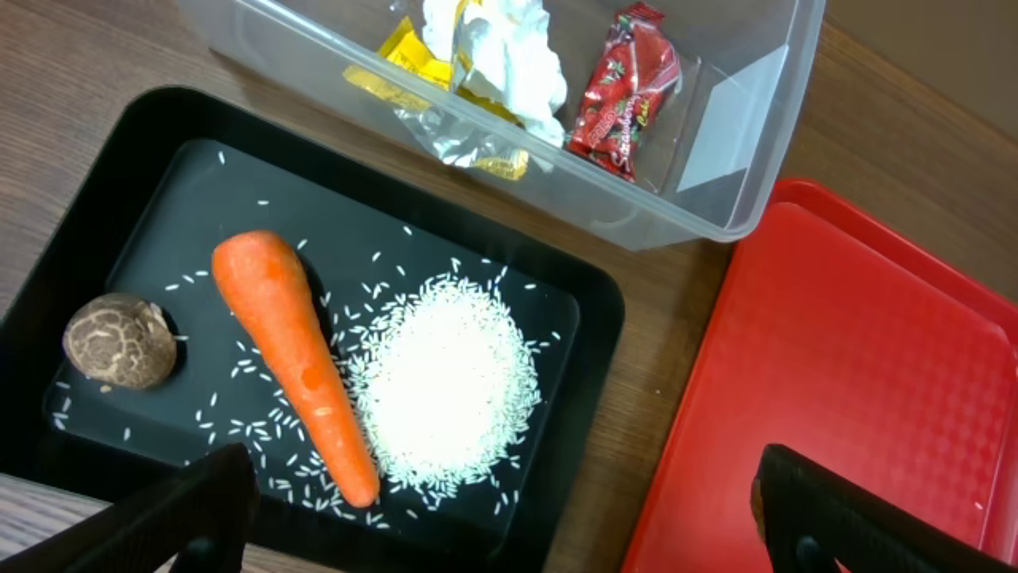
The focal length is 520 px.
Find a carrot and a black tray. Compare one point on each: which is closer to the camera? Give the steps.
Carrot: at (256, 263), depth ≈ 24.4 cm
Black tray: at (202, 175), depth ≈ 27.7 cm
Compare the depths: 24.4 < 27.7
Answer: carrot
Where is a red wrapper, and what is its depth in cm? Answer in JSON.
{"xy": [638, 72], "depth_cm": 32.0}
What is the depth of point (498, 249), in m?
0.302
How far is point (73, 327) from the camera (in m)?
0.237
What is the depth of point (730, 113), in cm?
31.0
